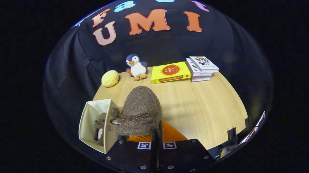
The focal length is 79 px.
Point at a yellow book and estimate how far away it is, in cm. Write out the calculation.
Position in the image: (170, 72)
Edges: (151, 75), (189, 69)
Size in the image = √((189 - 151)² + (75 - 69)²) = 38 px
True size ≈ 26.8 cm
Distance from the camera = focal length × true size / size in the image = 79 × 26.8 / 38 = 55.7 cm
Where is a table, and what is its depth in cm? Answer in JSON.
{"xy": [198, 106], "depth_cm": 37.4}
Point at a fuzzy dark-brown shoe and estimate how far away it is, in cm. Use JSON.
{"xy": [141, 108], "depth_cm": 13.3}
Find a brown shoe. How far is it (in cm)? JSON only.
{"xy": [99, 127], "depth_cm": 28.3}
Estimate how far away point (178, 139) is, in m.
0.077
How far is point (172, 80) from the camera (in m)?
0.540
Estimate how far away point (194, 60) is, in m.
0.539
